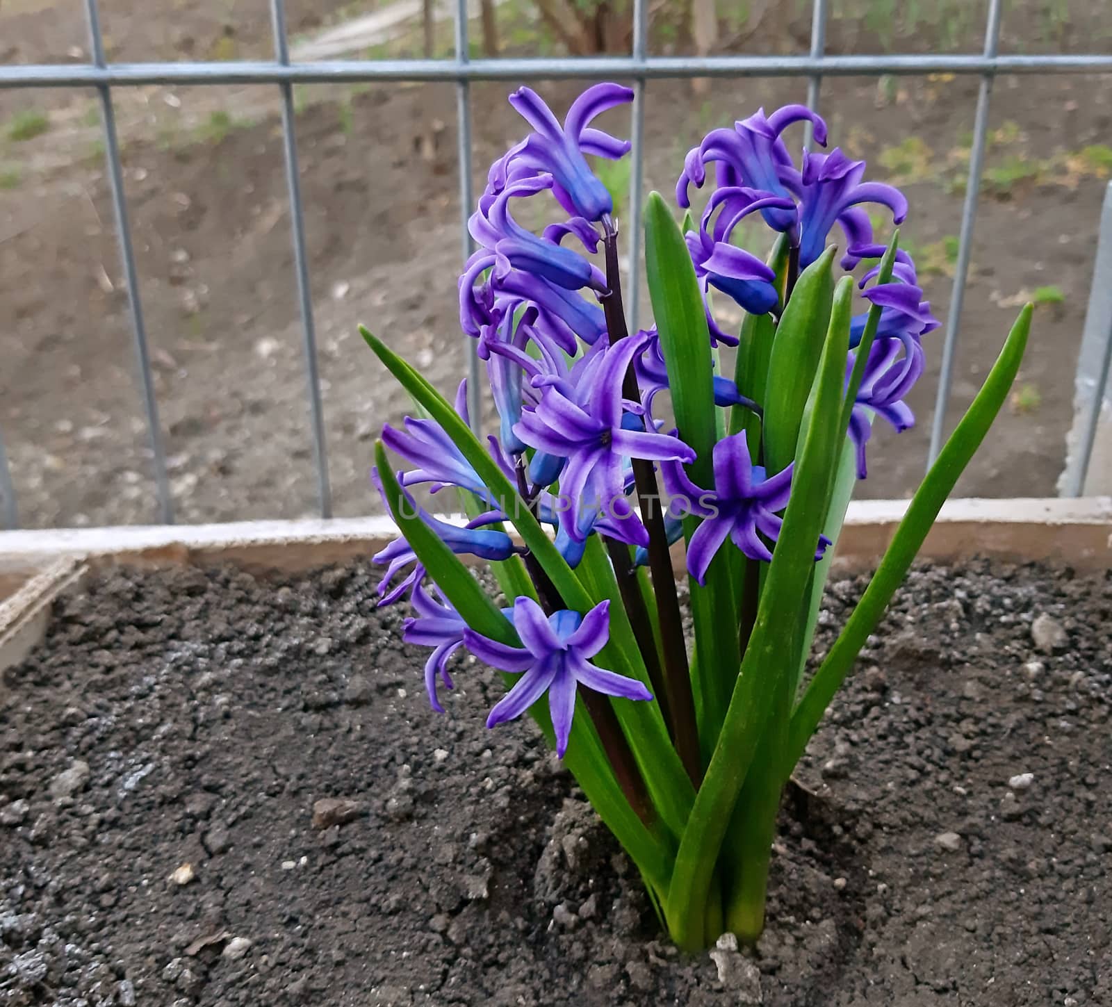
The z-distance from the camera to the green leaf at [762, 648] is 38.1 centimetres.
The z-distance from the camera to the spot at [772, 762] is 41.2 centimetres.
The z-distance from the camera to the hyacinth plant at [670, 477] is 37.5 centimetres.
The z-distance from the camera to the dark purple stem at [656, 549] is 40.1 centimetres.
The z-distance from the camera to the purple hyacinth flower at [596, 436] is 35.9 centimetres.
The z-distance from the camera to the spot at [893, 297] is 38.3 centimetres.
